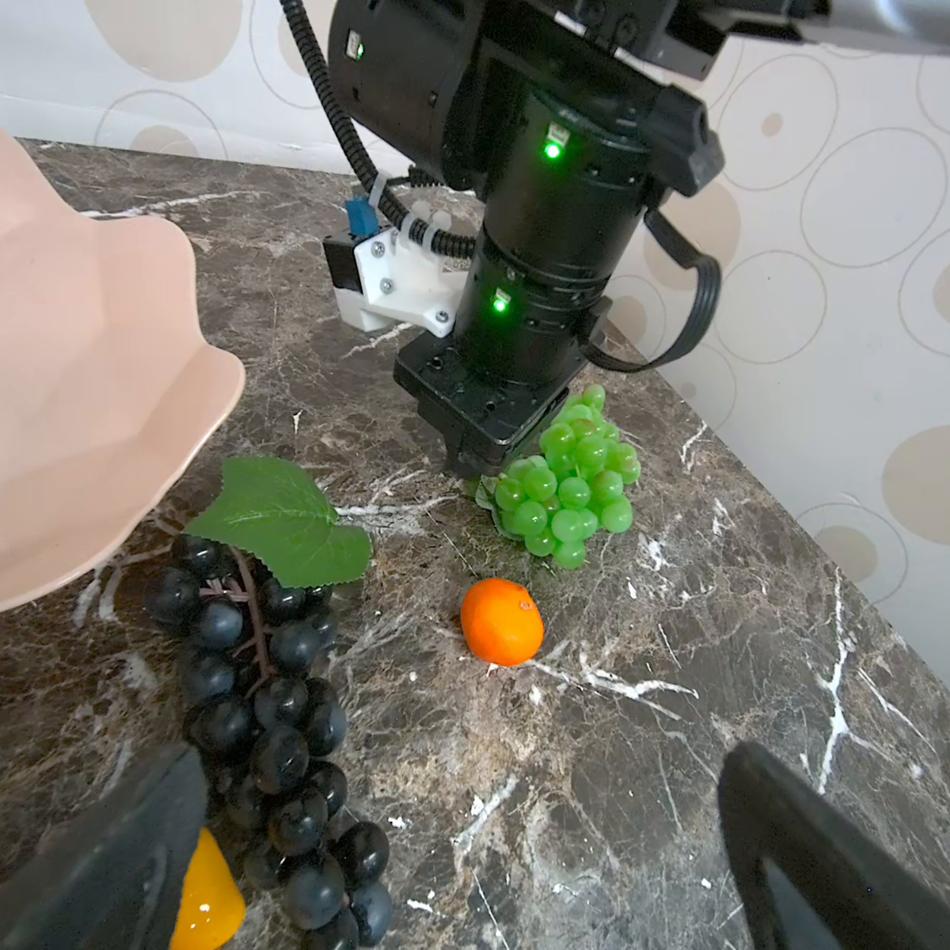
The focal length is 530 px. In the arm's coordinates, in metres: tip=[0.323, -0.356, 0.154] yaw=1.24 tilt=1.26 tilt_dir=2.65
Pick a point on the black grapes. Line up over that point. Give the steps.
Black grapes: pixel (263, 707)
Going straight down, the gripper lands at: (304, 883)
Gap right in the picture ≈ -0.024 m
Gap up in the picture ≈ 0.047 m
Picture right, in the arm's axes = (cos(yaw), sin(yaw)) = (cos(1.24), sin(1.24)) = (0.325, 0.946)
Picture up, in the arm's axes = (-sin(yaw), cos(yaw)) = (-0.946, 0.325)
Move = gap right * picture right + gap up * picture up = -0.024 * (0.325, 0.946) + 0.047 * (-0.946, 0.325) = (-0.052, -0.007) m
Goal = tip + move = (0.323, -0.356) + (-0.052, -0.007) = (0.271, -0.363) m
Distance to move = sqrt((-0.052)^2 + (-0.007)^2) = 0.052 m
Lined up before moving (within 0.02 m)? 0.052 >= 0.02, so no
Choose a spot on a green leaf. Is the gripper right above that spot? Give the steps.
Green leaf: pixel (280, 519)
Going straight down, the gripper lands at: (304, 883)
Gap right in the picture ≈ -0.034 m
Gap up in the picture ≈ 0.118 m
Picture right, in the arm's axes = (cos(yaw), sin(yaw)) = (cos(1.24), sin(1.24)) = (0.325, 0.946)
Picture up, in the arm's axes = (-sin(yaw), cos(yaw)) = (-0.946, 0.325)
Move = gap right * picture right + gap up * picture up = -0.034 * (0.325, 0.946) + 0.118 * (-0.946, 0.325) = (-0.123, 0.006) m
Goal = tip + move = (0.323, -0.356) + (-0.123, 0.006) = (0.200, -0.350) m
Distance to move = sqrt((-0.123)^2 + 0.006^2) = 0.123 m
Lined up (within 0.02 m)? 0.123 >= 0.02, so no
